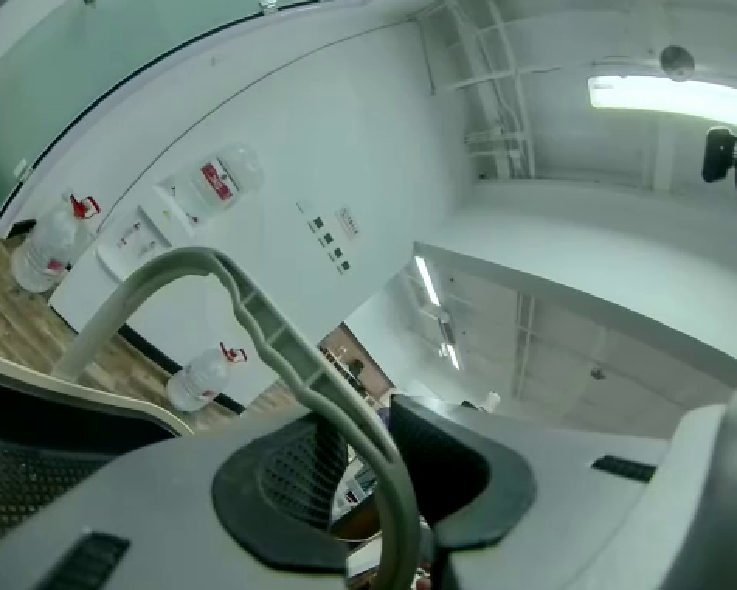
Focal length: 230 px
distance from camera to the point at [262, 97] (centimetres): 100.8
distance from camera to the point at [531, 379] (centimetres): 432.1
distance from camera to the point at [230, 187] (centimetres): 94.9
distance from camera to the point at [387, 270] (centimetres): 197.7
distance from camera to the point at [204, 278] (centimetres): 120.8
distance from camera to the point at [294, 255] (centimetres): 148.2
